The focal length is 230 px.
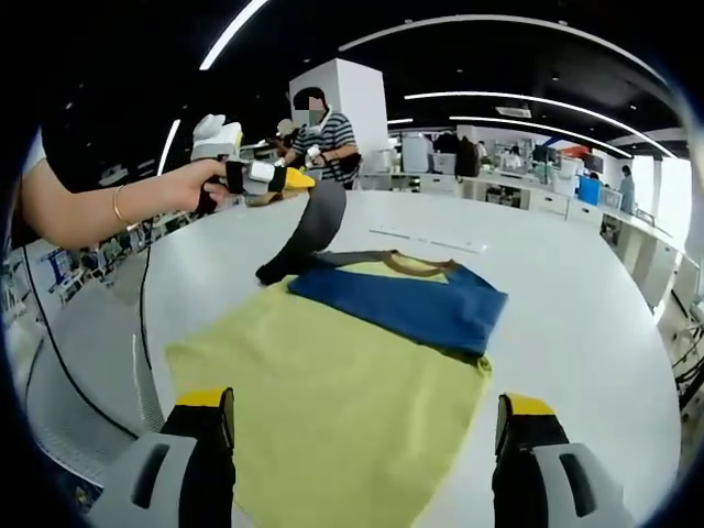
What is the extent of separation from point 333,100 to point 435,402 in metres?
3.320

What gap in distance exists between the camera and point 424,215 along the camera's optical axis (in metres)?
0.702

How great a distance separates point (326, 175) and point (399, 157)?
1.222 m

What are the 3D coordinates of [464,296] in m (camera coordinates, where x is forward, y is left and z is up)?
(0.308, -0.146, -0.017)

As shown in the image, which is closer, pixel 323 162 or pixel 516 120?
pixel 323 162

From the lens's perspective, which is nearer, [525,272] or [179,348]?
[179,348]

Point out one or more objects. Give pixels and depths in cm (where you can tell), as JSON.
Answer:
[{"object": "white table", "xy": [572, 319]}, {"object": "dark grey sleeve", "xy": [309, 226], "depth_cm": 35.4}, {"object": "garment", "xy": [342, 385], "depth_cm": 20.7}]

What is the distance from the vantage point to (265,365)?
0.233m

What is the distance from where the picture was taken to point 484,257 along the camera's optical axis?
41.8 cm

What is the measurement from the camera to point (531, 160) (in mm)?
3718

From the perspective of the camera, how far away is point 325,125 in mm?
1443

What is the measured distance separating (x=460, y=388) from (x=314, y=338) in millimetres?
174

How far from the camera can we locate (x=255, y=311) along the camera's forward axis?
0.321 metres

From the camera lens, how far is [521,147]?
3827mm

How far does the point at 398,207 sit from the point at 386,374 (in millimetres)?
716

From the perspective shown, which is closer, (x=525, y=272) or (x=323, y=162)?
(x=525, y=272)

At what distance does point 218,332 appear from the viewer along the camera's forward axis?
287 millimetres

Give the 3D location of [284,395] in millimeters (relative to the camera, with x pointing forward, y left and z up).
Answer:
(199, 75, -107)
